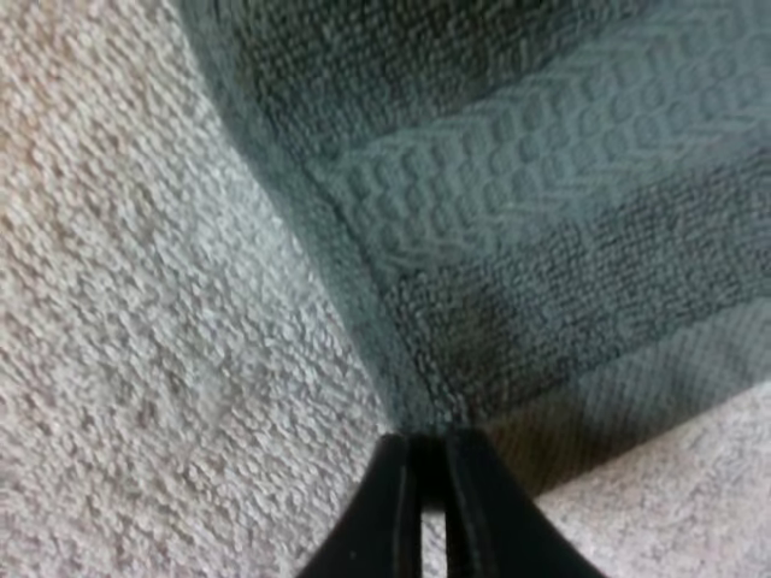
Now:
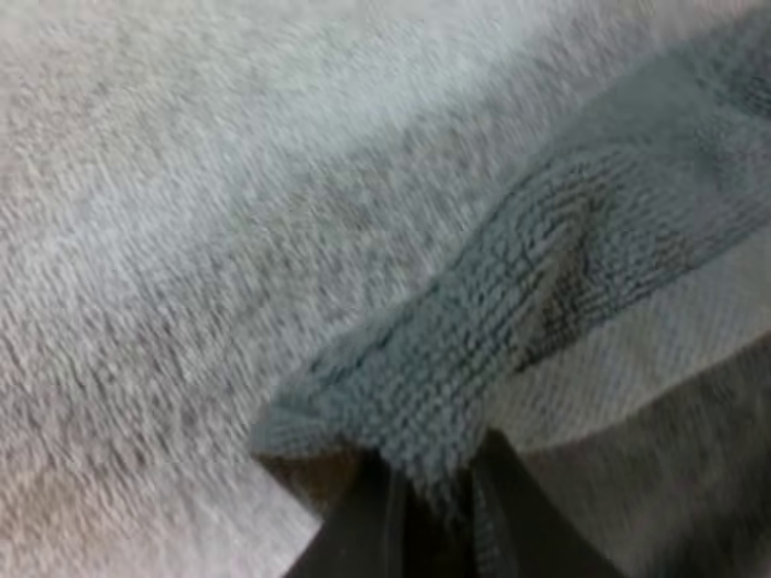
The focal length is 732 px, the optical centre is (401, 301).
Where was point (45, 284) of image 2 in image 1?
out of view
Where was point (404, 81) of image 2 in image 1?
out of view
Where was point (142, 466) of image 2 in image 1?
out of view
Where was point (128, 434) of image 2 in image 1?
out of view
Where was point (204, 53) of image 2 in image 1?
out of view
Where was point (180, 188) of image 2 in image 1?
out of view
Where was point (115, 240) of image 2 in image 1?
out of view
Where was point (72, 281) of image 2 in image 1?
out of view
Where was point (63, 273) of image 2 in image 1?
out of view
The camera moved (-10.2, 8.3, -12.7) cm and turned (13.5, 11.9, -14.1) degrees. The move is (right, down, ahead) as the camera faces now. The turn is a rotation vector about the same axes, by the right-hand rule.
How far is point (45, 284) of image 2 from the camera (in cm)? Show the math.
Same point in image 1: out of view, so can't triangulate
Depth: about 19.4 cm
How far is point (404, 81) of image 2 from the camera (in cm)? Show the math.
Same point in image 1: out of view, so can't triangulate
Depth: about 22.6 cm
